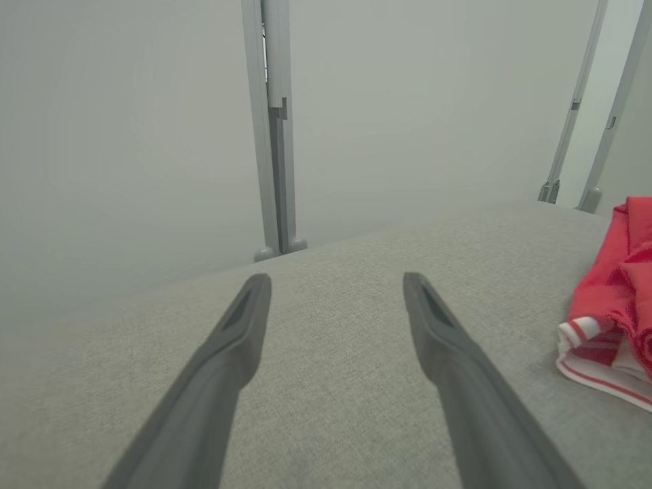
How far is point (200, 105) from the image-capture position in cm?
49.9

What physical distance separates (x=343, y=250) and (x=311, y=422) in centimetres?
21.1

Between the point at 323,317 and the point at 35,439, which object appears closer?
the point at 35,439

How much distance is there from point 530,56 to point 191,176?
87.6 cm

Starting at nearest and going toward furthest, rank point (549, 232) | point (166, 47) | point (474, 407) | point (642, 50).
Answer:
point (474, 407) → point (549, 232) → point (166, 47) → point (642, 50)

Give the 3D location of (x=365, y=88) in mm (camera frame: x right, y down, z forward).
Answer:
(75, -290, 631)

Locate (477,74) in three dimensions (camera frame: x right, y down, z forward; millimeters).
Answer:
(350, -393, 763)

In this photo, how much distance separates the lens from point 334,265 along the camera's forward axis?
12.64 inches

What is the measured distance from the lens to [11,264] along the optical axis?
443mm

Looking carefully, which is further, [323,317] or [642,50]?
[642,50]

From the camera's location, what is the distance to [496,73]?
2.606 feet

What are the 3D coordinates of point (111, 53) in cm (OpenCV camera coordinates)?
(-26.4, -23.6, 42.4)

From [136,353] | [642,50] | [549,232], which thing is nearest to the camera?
[136,353]

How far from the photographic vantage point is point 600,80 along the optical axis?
959mm

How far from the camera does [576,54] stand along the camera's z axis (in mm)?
937

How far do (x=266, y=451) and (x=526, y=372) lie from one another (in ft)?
0.50

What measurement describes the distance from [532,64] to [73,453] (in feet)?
3.66

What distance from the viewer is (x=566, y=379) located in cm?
18.1

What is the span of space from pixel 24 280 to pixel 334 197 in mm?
508

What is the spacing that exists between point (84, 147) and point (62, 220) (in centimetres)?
10.3

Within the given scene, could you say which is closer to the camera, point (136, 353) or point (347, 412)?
point (347, 412)

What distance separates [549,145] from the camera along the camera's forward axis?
3.425 ft

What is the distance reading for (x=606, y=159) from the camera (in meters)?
0.96
